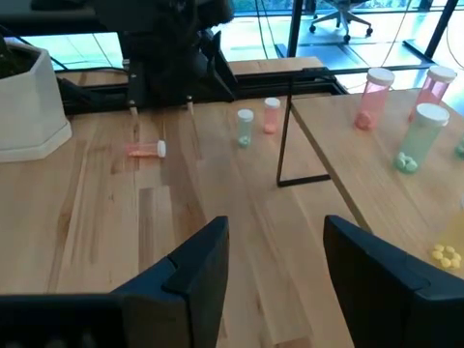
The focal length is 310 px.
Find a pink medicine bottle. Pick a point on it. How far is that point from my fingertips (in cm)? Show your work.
Where the fingertips would meet: pixel (282, 227), depth ≈ 10.9 cm
Pink medicine bottle: pixel (379, 77), depth ≈ 30.4 cm
Ahead = object depth - fingertip depth = 30.4 - 10.9 = 19.5 cm
Right of the fingertips ≈ 11.4 cm
Down from the fingertips ≈ -11.2 cm
Straight-line distance = √(ahead² + right² + down²) = √(19.5² + 11.4² + (-11.2)²) = 25.2 cm
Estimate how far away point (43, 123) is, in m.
0.473
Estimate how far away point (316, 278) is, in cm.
37.3
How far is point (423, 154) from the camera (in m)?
0.288
